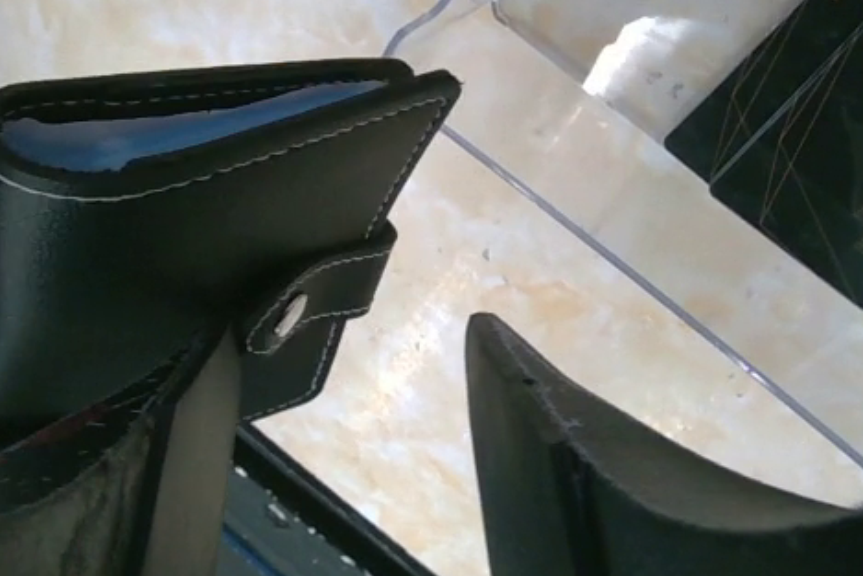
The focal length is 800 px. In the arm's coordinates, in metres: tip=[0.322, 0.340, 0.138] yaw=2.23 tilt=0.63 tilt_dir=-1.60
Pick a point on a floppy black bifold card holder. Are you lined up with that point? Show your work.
Floppy black bifold card holder: at (188, 190)
Going straight down, the gripper lands at: (362, 316)
Offset right in the picture: about -0.004 m
Offset up in the picture: about 0.042 m
Picture right, in the arm's axes = (cos(yaw), sin(yaw)) = (cos(2.23), sin(2.23)) = (-0.612, 0.790)
Picture up, in the arm's axes = (-sin(yaw), cos(yaw)) = (-0.790, -0.612)
Move = offset right * picture right + offset up * picture up = -0.004 * (-0.612, 0.790) + 0.042 * (-0.790, -0.612) = (-0.031, -0.029) m
New position = tip + move = (0.322, 0.340) + (-0.031, -0.029) = (0.291, 0.311) m
Distance to move = sqrt((-0.031)^2 + (-0.029)^2) = 0.042 m
Lined up (within 0.02 m)? 0.042 >= 0.02, so no
